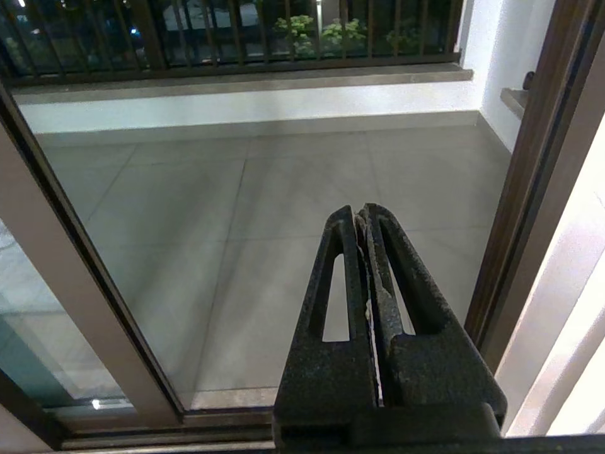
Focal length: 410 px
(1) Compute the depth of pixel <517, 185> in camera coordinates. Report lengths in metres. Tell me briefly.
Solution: Pixel <517, 185> is at a depth of 0.459 metres.
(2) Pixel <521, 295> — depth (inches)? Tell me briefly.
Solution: The distance from the camera to pixel <521, 295> is 19.0 inches.
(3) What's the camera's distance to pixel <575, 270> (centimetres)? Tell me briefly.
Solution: From the lens, pixel <575, 270> is about 38.6 centimetres away.
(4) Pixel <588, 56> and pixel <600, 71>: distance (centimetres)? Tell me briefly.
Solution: The segment joining pixel <588, 56> and pixel <600, 71> has a length of 1.8 centimetres.
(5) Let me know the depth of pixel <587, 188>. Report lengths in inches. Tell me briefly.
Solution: From where the picture was taken, pixel <587, 188> is about 14.4 inches away.
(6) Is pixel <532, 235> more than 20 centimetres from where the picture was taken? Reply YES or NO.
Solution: YES.
